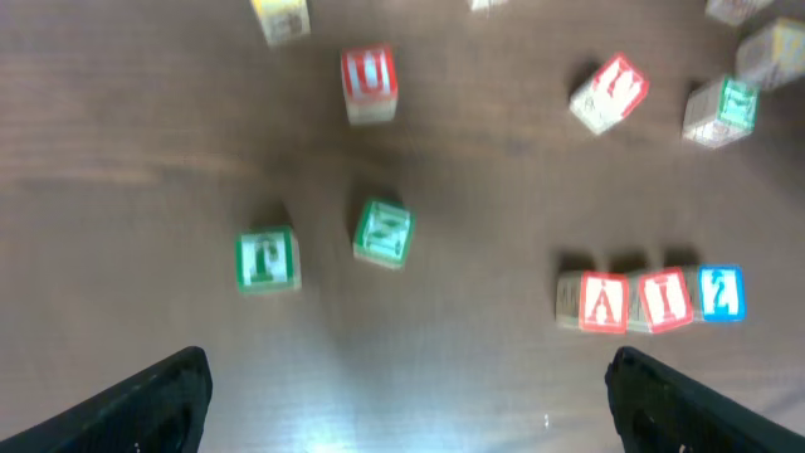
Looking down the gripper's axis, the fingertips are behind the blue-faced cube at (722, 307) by 0.131 m.
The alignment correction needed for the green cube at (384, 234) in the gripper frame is 0.011 m left and 0.032 m down.
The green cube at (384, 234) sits 0.137 m from the gripper's fingertips.
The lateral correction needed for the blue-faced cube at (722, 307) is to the right.
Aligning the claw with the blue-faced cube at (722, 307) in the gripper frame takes 0.195 m right and 0.081 m down.
